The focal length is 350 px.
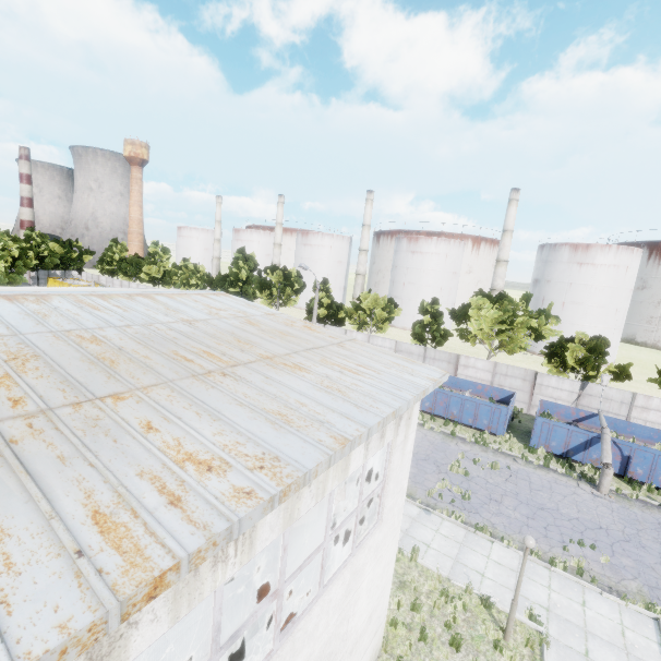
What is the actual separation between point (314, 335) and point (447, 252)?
58.9 m

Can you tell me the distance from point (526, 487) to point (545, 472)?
263 centimetres

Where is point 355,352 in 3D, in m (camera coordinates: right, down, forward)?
(0.60, 0.55, 8.63)

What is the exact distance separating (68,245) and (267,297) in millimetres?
51316

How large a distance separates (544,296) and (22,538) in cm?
6290

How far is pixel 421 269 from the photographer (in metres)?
63.2

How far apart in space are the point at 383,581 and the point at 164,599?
736cm

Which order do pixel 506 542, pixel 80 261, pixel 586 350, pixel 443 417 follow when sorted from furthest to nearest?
pixel 80 261
pixel 586 350
pixel 443 417
pixel 506 542

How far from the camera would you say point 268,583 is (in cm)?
938

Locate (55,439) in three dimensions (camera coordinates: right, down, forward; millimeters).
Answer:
(-2830, 1114, 3553)

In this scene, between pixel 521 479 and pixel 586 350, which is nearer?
pixel 521 479

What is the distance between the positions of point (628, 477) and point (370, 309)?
25.6 meters

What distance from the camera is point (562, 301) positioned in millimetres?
52139

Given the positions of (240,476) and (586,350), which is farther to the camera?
(586,350)

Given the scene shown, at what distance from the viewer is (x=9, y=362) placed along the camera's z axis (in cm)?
484

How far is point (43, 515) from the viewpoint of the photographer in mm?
2705

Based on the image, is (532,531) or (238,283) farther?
(238,283)

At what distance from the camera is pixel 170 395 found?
4863mm

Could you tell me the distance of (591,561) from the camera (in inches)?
555

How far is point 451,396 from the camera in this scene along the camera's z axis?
25694mm

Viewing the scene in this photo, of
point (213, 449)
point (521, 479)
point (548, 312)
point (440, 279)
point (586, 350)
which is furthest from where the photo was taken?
point (440, 279)

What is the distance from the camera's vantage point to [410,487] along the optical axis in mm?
17559

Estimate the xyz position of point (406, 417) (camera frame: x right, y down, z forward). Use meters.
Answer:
(1.67, 1.91, 7.76)
